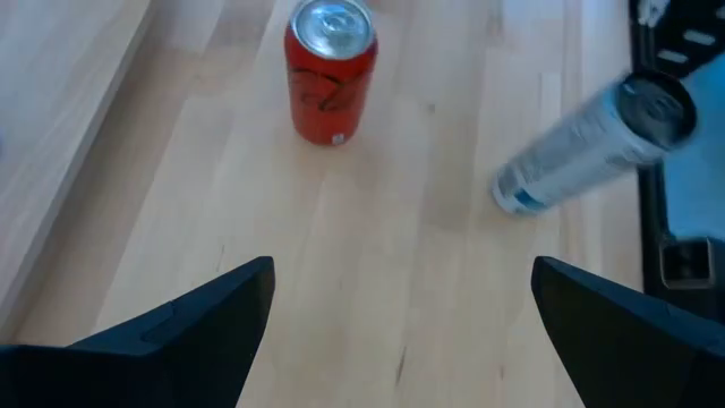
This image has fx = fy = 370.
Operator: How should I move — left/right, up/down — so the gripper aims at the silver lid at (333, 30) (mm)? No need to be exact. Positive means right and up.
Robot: -31, +83
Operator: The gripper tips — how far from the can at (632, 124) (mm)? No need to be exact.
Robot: 193
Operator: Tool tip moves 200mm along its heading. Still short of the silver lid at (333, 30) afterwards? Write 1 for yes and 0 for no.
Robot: 0
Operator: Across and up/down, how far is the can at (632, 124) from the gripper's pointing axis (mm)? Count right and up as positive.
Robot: +147, +29
